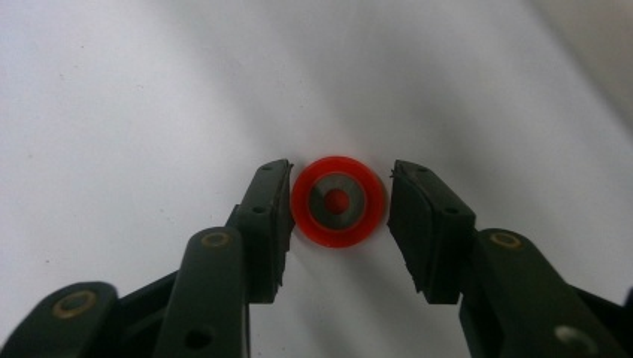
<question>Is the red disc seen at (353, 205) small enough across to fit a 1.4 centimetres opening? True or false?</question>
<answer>false</answer>
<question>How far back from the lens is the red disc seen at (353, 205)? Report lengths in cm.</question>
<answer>10.3 centimetres</answer>
